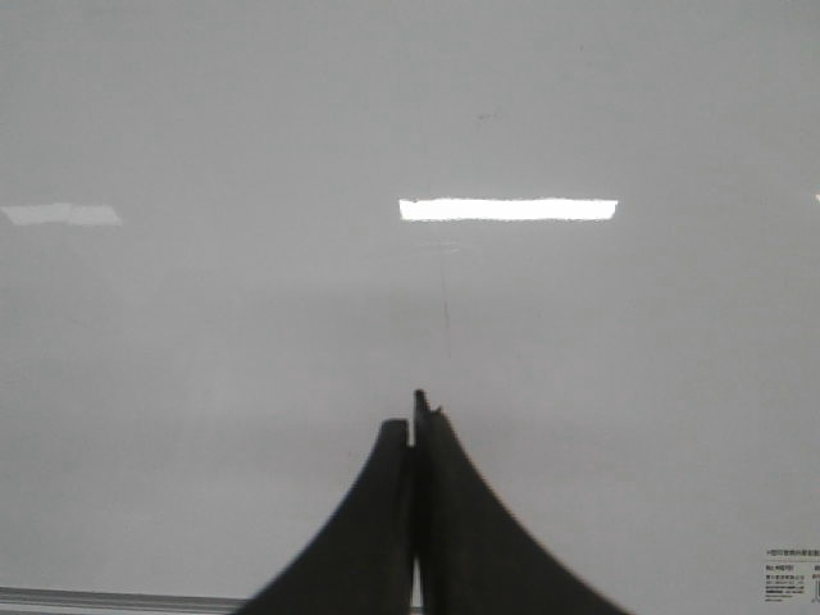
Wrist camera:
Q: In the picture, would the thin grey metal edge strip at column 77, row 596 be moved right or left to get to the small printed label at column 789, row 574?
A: right
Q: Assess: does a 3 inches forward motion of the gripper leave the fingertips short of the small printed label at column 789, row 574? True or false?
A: true
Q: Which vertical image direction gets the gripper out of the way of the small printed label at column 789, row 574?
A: up
